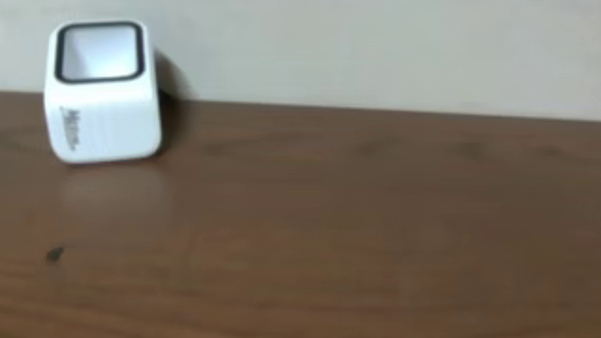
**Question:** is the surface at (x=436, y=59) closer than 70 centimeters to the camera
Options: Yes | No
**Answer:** Yes

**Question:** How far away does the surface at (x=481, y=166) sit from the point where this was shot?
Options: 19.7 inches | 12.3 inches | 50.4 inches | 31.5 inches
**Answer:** 19.7 inches

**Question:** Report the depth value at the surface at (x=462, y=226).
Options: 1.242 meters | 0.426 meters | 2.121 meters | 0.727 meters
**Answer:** 0.426 meters

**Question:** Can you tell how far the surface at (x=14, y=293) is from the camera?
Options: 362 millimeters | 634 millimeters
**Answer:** 362 millimeters

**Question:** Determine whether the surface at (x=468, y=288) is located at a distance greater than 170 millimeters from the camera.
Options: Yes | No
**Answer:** Yes

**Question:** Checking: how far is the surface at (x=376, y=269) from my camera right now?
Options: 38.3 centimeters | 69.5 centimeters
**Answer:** 38.3 centimeters

